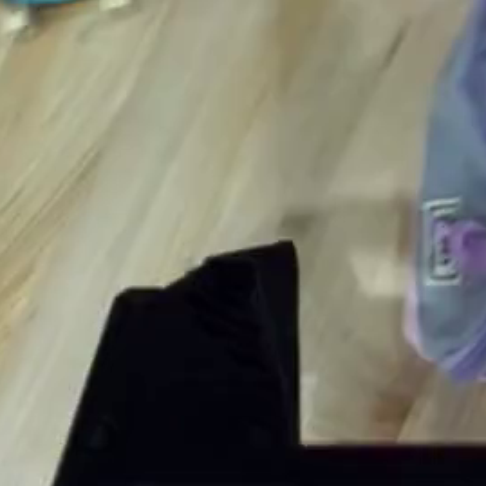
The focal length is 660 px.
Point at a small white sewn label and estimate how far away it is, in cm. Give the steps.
Location: (441, 208)
Opposite edges: (441, 199), (441, 284)
Size in the image = 284 - 199 = 85 px
Physical size ~ 3.9 cm
Distance = focal length * physical size / size in the image = 660 * 3.9 / 85 = 30.3 cm
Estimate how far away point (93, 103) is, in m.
0.402
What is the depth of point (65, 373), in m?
0.386
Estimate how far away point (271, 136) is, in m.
0.375
